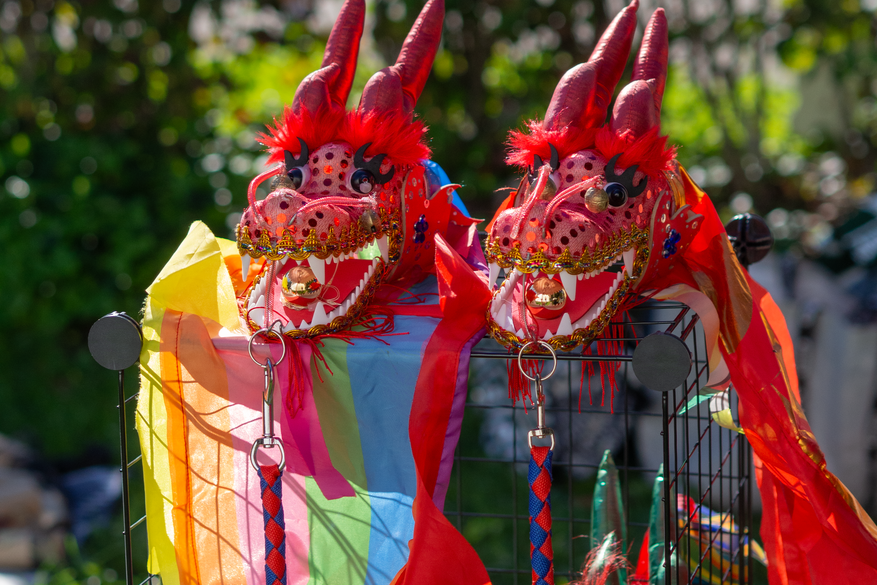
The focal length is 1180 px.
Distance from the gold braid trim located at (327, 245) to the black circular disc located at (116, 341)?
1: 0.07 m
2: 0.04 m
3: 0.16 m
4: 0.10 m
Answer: 3: 0.16 m
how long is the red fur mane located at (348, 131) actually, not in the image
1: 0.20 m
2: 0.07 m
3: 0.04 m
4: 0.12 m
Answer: 4: 0.12 m
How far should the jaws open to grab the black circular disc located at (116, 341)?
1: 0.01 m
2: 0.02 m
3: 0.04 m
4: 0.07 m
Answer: 3: 0.04 m
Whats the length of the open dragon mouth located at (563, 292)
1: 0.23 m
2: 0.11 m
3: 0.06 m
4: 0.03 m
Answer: 2: 0.11 m
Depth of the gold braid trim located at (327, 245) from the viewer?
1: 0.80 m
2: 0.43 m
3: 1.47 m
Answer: 1: 0.80 m
